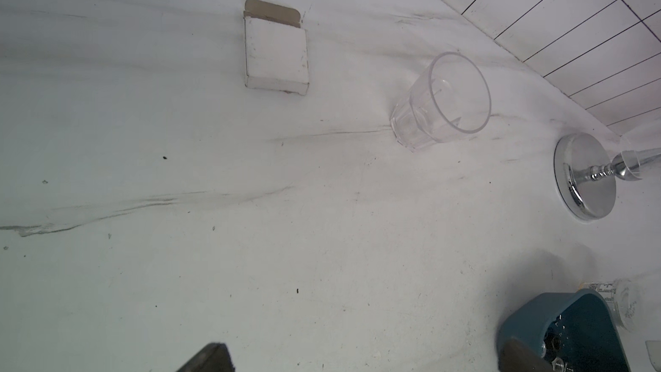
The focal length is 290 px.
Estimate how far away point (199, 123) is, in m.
0.263
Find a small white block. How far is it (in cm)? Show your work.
Position in the image: (275, 42)
Edge pixels: (246, 56), (307, 55)
Size in pixels = sqrt((307 - 246)^2 + (56 - 55)^2) = 61 px
Actual size ≈ 6.1 cm
Distance from the camera = focal length * actual size / size in pixels = 290 * 6.1 / 61 = 29.0 cm
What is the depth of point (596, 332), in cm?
38.7
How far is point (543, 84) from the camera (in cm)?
51.7
